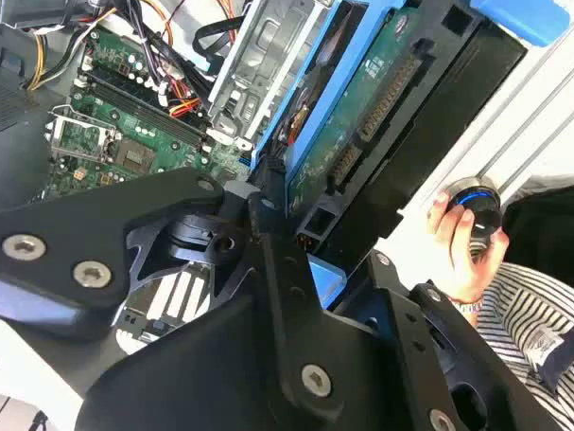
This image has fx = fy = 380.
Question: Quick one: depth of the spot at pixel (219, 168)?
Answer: 46.1 cm or so.

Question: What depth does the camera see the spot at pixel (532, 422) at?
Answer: Maybe 8.2 cm.

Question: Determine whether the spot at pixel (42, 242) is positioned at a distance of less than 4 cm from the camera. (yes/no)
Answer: no

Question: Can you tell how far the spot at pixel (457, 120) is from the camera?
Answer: Its depth is about 10.4 cm.

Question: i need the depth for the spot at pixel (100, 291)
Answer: The spot at pixel (100, 291) sits about 6.2 cm away.

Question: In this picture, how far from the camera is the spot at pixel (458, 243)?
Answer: It's 45.6 cm away.

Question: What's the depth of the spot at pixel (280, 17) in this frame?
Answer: It's roughly 25.6 cm from the lens.

